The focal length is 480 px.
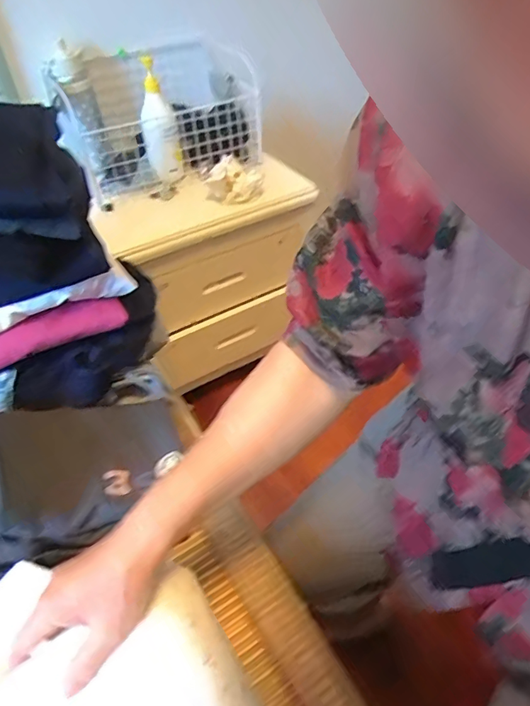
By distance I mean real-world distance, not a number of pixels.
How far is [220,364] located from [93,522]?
66.6 centimetres

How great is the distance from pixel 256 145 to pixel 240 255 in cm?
25.8

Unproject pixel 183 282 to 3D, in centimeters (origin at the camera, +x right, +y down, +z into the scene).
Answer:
(-16.6, -14.3, 97.7)

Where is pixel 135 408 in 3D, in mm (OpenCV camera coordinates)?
(-176, 75, 648)

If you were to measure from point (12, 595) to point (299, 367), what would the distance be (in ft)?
1.120

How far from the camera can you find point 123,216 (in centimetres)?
98.8

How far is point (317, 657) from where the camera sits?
0.462m

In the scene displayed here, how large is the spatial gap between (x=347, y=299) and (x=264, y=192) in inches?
27.43

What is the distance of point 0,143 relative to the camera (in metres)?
0.528

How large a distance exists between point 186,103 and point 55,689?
1.149 metres

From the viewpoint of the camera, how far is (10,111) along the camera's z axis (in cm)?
54.4

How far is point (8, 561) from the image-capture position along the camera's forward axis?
481mm

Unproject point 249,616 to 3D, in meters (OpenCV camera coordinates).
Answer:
(-0.016, 0.269, 0.487)

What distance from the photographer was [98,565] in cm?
34.6

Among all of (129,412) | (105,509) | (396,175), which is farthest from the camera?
(129,412)

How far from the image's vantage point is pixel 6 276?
53.9 centimetres

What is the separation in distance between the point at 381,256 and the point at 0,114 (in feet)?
1.594

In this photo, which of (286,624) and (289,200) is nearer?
(286,624)

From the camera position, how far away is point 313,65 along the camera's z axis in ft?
3.391

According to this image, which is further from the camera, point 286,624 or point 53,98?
point 53,98

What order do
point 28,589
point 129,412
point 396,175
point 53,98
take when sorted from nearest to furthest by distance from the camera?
point 396,175, point 28,589, point 129,412, point 53,98

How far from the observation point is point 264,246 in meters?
1.051

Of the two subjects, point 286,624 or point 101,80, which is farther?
point 101,80
